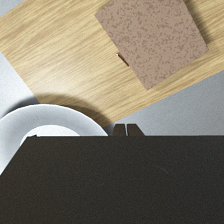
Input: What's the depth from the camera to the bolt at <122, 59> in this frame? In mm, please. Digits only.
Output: 326
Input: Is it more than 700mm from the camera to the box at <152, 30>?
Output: nope
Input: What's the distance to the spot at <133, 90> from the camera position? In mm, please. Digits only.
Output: 353
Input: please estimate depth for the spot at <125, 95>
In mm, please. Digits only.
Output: 358
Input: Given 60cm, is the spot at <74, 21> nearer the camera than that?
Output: yep
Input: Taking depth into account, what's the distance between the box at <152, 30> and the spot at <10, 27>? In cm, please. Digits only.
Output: 20.3
